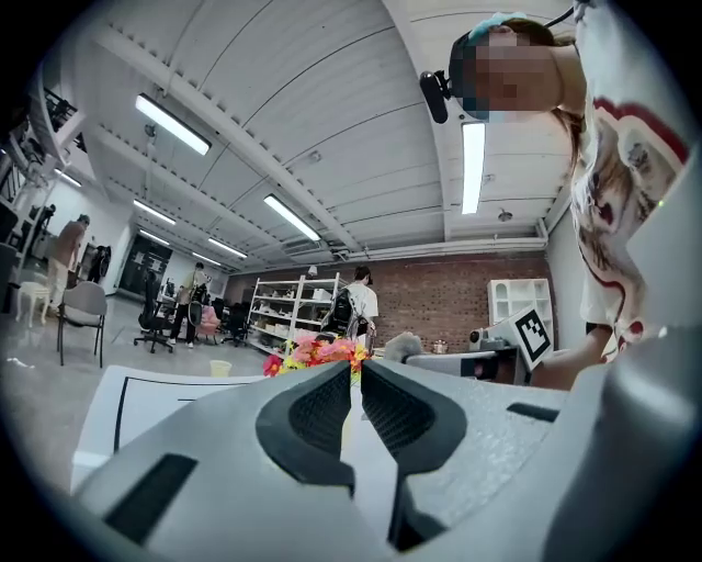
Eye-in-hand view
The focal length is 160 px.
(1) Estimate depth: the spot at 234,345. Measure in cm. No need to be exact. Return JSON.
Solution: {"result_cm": 365}
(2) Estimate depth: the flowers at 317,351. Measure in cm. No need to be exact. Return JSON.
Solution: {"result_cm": 24}
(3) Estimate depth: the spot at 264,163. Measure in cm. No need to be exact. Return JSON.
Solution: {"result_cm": 174}
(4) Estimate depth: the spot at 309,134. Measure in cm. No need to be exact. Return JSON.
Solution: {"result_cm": 153}
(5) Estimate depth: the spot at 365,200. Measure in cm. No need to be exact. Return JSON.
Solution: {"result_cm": 250}
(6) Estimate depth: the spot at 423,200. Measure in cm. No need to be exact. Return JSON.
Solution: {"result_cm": 229}
